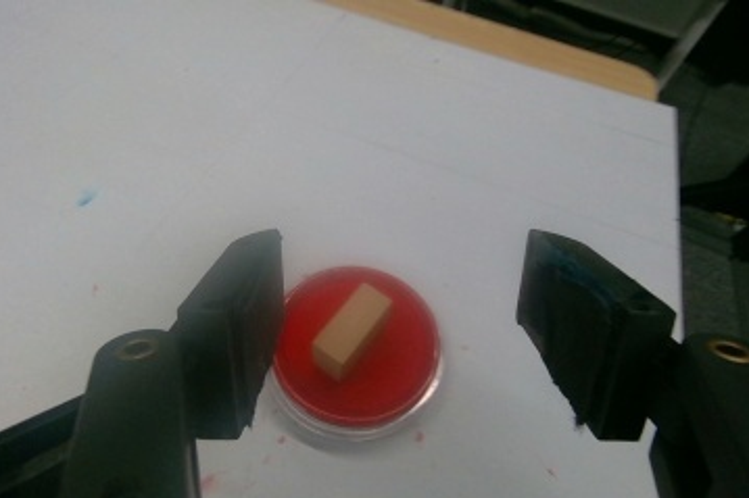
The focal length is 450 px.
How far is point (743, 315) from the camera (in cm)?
110.5
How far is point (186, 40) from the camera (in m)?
0.341
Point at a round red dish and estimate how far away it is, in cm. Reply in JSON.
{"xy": [366, 401], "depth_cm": 18.3}
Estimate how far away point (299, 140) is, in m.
0.291
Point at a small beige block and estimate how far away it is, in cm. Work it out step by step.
Pixel: (353, 328)
Endpoints: (321, 369), (379, 292)
Apparent size = sqrt((379 - 321)^2 + (369 - 292)^2) = 96 px
Physical size ≈ 3.8 cm
Depth = focal length * physical size / apparent size = 450 * 3.8 / 96 = 17.8 cm
